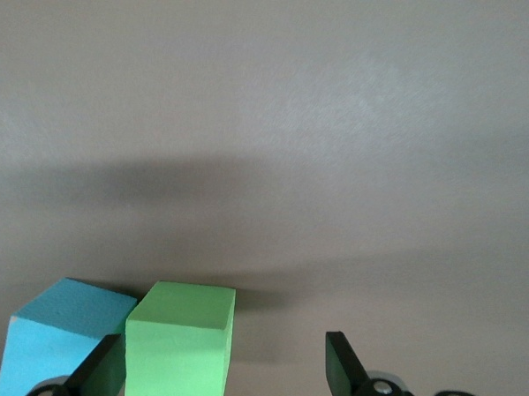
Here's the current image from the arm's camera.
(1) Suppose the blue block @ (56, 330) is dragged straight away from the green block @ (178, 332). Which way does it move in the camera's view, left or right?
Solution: Left.
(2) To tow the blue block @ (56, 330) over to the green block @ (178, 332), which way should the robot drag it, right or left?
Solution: Right.
